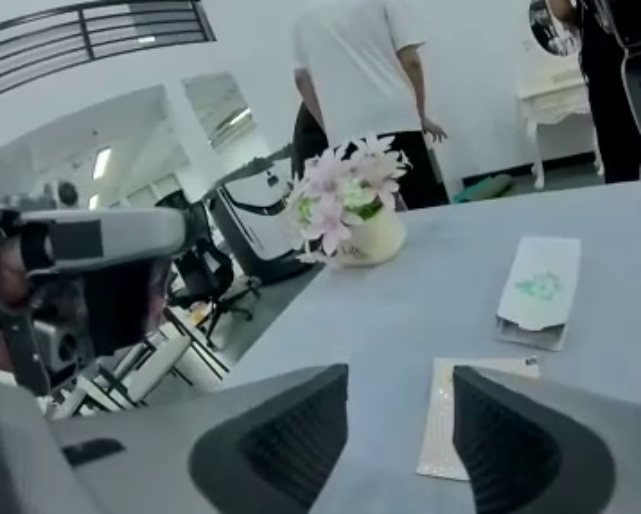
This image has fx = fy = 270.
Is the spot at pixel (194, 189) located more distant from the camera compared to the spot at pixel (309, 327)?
yes

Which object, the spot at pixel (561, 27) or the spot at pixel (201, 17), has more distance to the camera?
The spot at pixel (201, 17) is the farther one.

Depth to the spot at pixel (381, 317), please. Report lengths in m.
Approximately 0.33 m.

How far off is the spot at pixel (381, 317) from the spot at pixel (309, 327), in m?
My estimate is 0.11 m.

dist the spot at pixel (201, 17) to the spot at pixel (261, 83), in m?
Straight line: 1.55 m.

